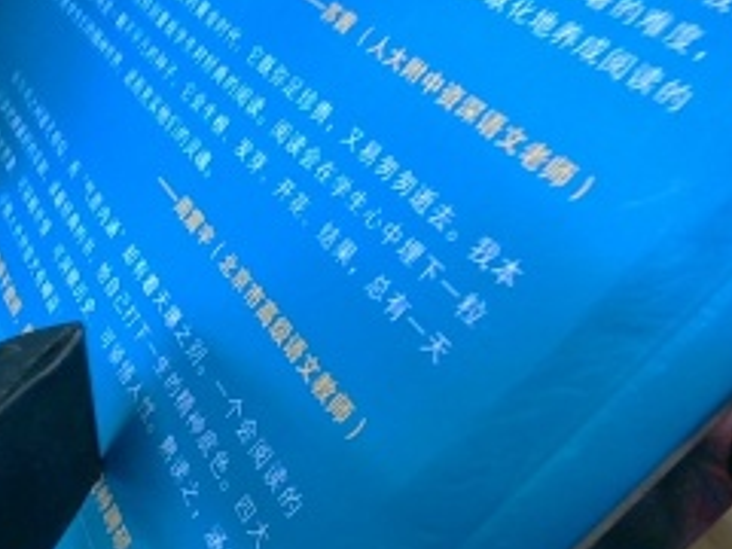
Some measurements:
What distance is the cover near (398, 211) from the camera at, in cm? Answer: 7.3
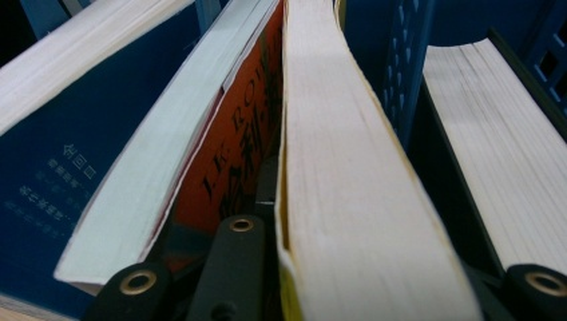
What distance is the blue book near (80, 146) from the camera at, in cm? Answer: 11.0
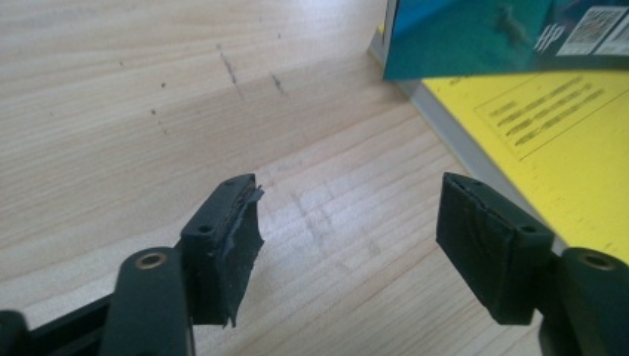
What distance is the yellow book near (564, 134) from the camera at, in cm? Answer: 16.5
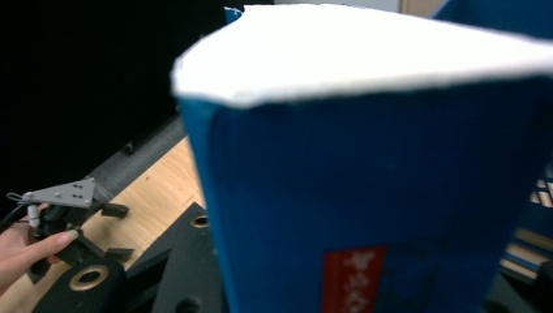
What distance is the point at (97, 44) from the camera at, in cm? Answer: 116.7
